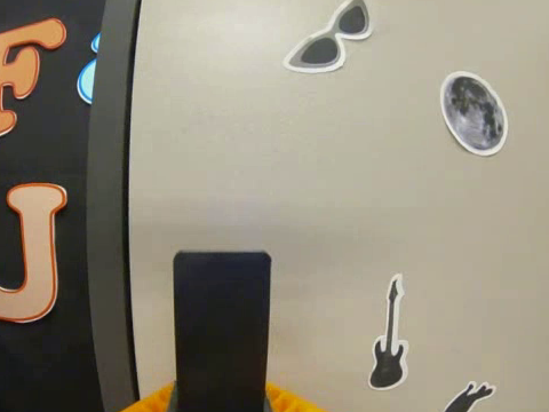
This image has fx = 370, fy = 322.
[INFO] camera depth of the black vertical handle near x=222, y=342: 10.7 centimeters
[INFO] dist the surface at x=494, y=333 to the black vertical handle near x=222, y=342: 14.5 centimeters
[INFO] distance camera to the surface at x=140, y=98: 13.8 centimeters
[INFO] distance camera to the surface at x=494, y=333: 16.0 centimeters
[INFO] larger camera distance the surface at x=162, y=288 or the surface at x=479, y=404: the surface at x=479, y=404
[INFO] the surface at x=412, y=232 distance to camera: 15.4 centimeters
